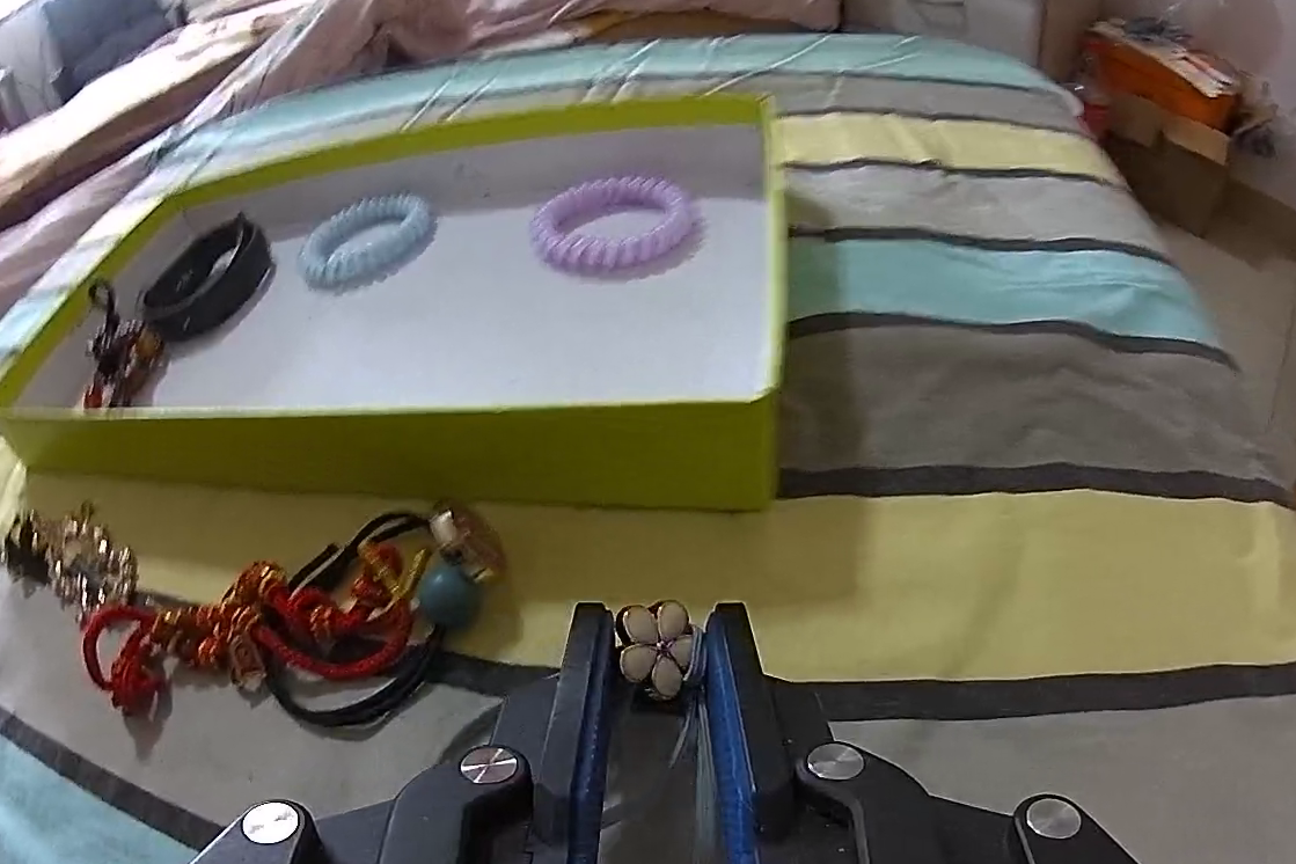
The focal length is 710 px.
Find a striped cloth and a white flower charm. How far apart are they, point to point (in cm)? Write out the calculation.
Striped cloth: pixel (1027, 557), depth ≈ 13.4 cm
White flower charm: pixel (654, 635), depth ≈ 11.6 cm
Gap across the image ≈ 7.9 cm
Depth gap = 13.4 − 11.6 = 1.8 cm
Distance = √(gap across the image² + depth gap²) = √(7.9² + 1.8²) = 8.1 cm
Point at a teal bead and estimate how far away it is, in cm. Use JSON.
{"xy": [448, 599], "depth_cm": 13.6}
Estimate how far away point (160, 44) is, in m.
1.430
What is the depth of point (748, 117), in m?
0.226
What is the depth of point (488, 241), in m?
0.234
